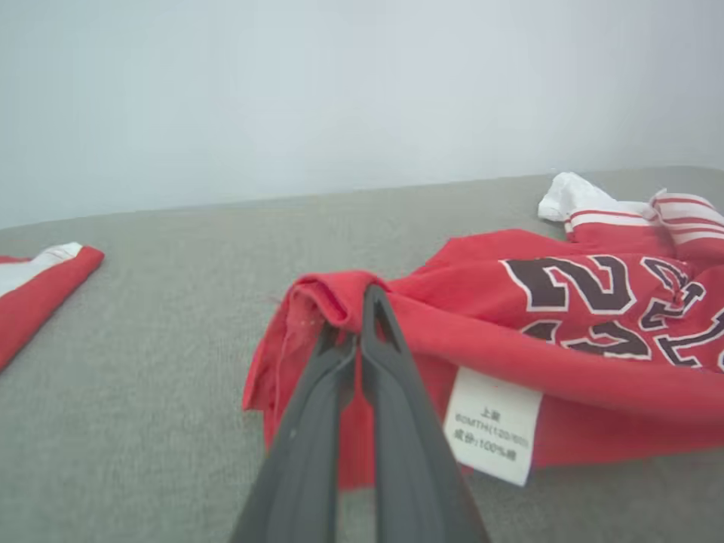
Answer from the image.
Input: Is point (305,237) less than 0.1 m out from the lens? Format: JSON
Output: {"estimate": false}
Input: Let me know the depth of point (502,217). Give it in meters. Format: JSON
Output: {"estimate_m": 0.342}
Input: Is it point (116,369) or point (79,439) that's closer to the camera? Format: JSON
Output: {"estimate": "point (79,439)"}
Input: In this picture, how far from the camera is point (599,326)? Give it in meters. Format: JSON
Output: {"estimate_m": 0.206}
